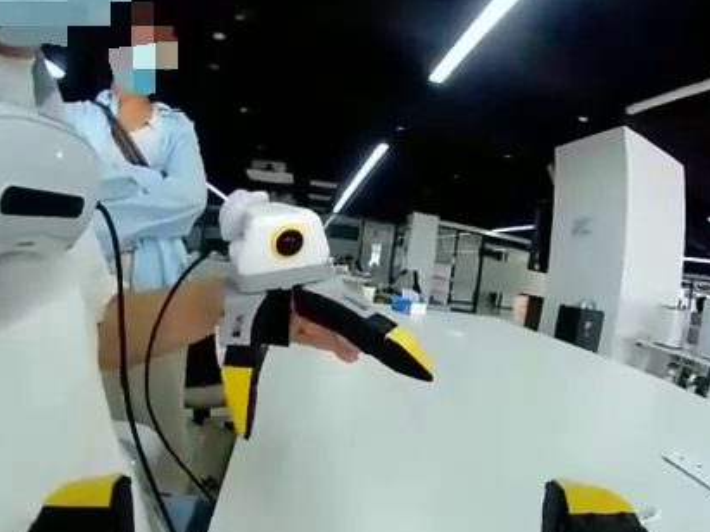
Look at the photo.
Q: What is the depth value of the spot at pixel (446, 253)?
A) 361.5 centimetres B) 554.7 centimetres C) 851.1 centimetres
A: B)
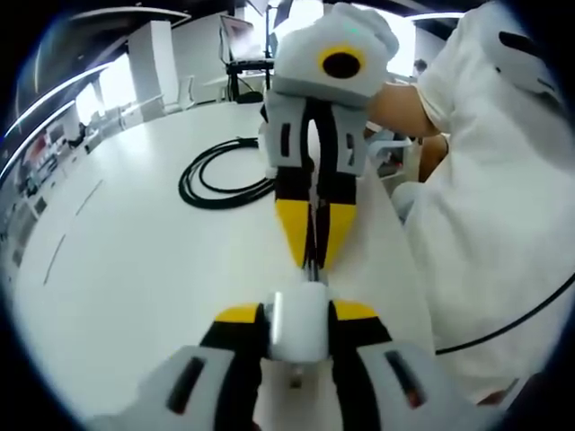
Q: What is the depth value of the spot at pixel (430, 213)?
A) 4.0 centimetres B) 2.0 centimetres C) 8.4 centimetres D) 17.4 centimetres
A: D)
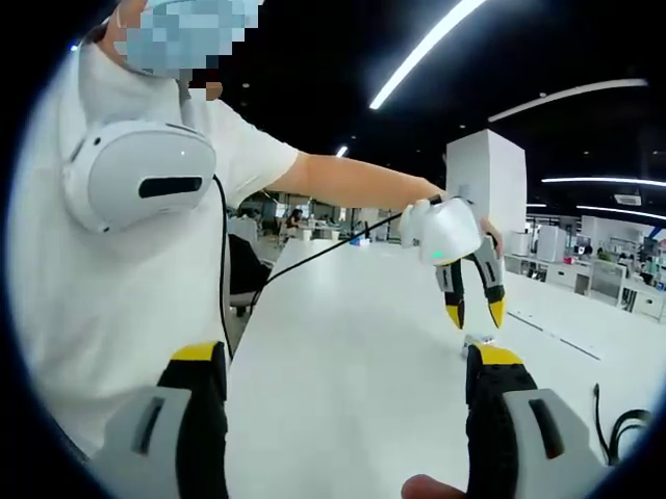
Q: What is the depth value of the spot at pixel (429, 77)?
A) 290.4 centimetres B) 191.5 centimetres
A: B)
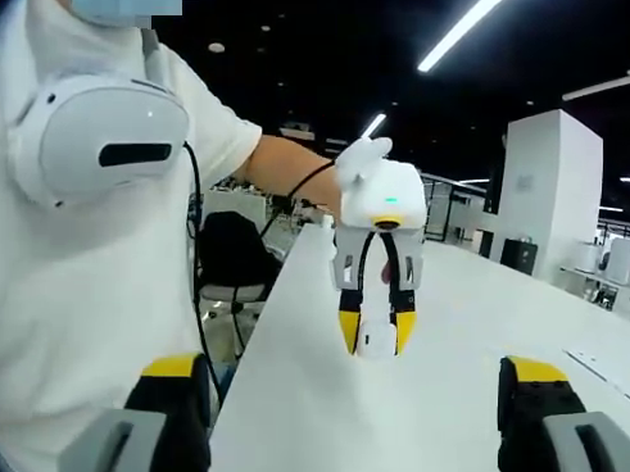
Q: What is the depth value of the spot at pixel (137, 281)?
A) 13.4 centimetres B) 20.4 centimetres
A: B)
